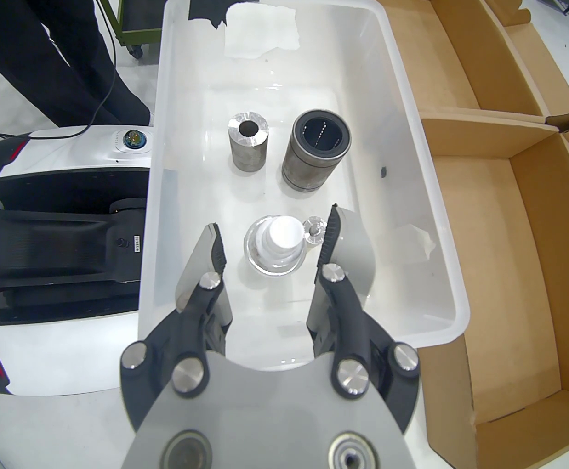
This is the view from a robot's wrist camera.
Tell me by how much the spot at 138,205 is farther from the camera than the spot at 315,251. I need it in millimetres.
311

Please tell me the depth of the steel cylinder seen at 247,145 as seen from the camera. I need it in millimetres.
197

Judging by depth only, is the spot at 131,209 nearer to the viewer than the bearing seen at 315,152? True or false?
false

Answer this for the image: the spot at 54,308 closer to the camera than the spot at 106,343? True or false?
false

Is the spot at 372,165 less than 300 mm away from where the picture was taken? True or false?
true

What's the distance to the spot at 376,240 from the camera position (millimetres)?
221

